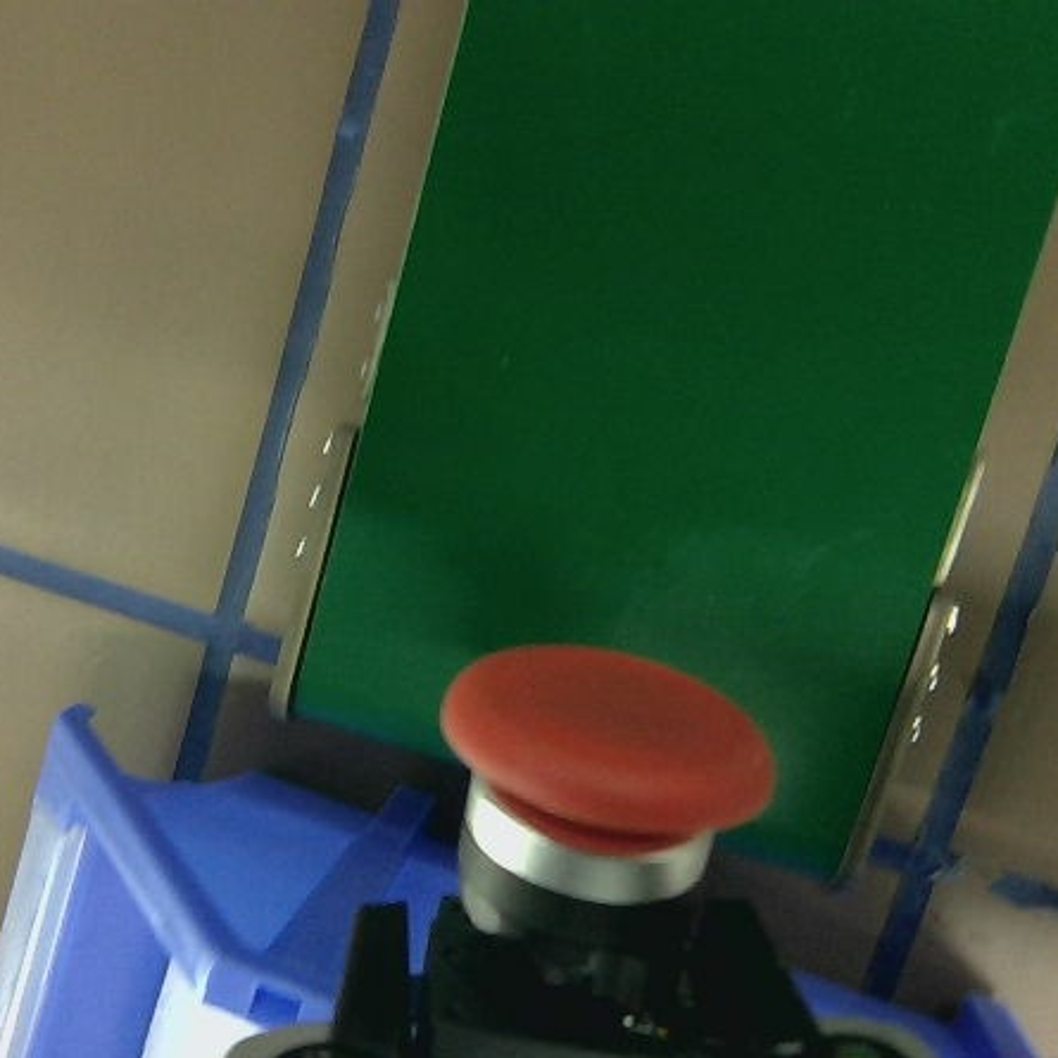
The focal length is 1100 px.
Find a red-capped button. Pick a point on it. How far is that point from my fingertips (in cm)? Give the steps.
Where the fingertips would meet: pixel (550, 970), depth ≈ 16.0 cm
Red-capped button: pixel (619, 754), depth ≈ 13.8 cm
Forward = object depth - fingertip depth = 13.8 - 16.0 = -2.2 cm
Right of the fingertips ≈ 0.7 cm
Down from the fingertips ≈ -3.5 cm
Total distance = √(forward² + right² + down²) = √((-2.2)² + 0.7² + (-3.5)²) = 4.2 cm
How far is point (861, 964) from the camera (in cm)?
35.2
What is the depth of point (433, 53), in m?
0.347
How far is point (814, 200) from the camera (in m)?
0.266
